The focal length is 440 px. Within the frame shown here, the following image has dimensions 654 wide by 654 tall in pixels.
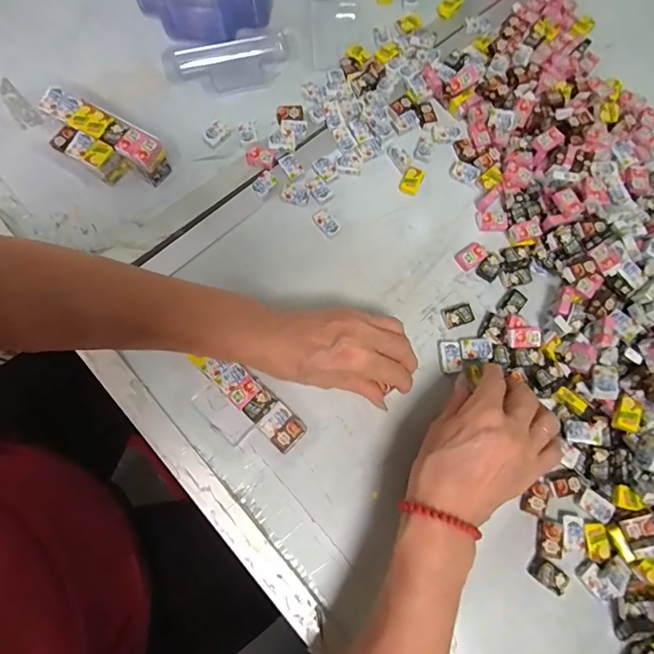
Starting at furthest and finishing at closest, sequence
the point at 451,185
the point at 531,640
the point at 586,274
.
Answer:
the point at 451,185 → the point at 586,274 → the point at 531,640

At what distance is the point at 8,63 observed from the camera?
0.461 metres

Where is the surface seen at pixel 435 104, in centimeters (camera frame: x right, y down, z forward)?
(11.1, -22.7, 45.0)

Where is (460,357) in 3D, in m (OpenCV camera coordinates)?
(0.115, 0.026, 0.382)

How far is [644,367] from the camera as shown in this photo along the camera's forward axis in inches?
14.14

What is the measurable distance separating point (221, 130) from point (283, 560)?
1.293ft

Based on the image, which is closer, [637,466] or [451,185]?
[637,466]

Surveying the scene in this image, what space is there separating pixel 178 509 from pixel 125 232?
0.308m

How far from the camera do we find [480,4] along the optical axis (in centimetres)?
51.0

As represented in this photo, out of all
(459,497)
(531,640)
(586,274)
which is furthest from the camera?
(586,274)

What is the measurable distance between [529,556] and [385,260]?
0.888ft

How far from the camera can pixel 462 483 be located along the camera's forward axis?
28.2 centimetres

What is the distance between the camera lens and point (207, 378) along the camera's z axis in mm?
373

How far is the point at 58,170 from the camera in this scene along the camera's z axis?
434mm

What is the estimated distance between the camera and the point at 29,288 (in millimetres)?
252

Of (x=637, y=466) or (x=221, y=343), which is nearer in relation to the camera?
(x=221, y=343)

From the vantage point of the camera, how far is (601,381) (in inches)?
13.79

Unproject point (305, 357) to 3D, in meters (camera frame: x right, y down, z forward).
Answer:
(-0.015, 0.021, 0.307)

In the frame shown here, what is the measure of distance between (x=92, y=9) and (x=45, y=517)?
50.8cm

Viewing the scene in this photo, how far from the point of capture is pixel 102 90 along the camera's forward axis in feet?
1.465

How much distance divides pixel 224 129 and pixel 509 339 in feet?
1.106

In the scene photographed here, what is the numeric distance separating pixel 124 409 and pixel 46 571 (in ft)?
0.391

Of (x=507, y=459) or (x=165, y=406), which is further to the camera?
(x=165, y=406)
